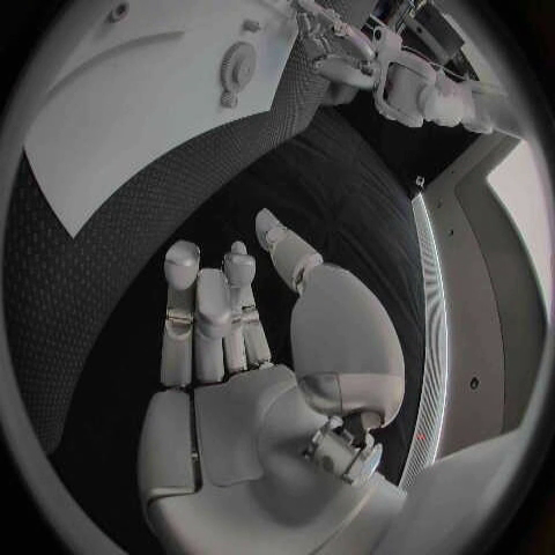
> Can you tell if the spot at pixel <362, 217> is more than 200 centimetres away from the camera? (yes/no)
No.
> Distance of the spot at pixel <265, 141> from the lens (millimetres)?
About 389 millimetres.
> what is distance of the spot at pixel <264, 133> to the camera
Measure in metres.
The camera is 0.350 metres from the spot at pixel <264, 133>.
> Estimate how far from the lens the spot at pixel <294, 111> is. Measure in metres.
Estimated at 0.395 metres.
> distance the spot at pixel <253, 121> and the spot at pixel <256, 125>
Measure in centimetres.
approx 2.0 centimetres
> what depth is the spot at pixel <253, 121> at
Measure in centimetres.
27.4 centimetres or so.
